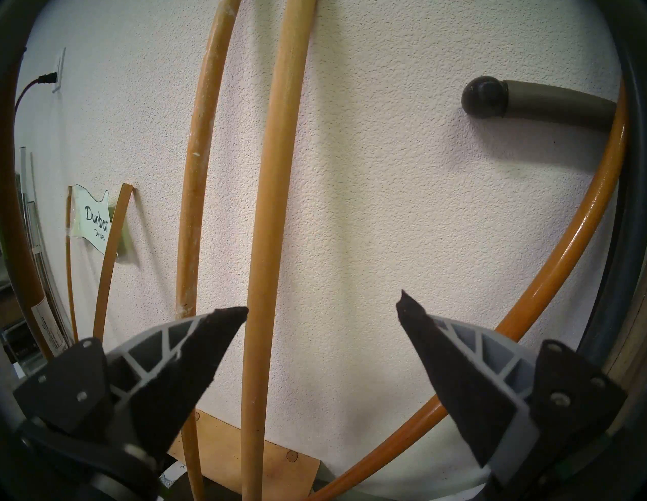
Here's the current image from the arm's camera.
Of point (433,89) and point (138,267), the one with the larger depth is point (138,267).
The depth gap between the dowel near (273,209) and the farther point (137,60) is 0.081 m.
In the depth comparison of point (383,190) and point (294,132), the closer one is point (294,132).
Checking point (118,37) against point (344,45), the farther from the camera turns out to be point (118,37).
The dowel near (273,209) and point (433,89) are 0.204 m apart.
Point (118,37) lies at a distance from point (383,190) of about 0.543 m.
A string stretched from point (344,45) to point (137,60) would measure 0.350 m.
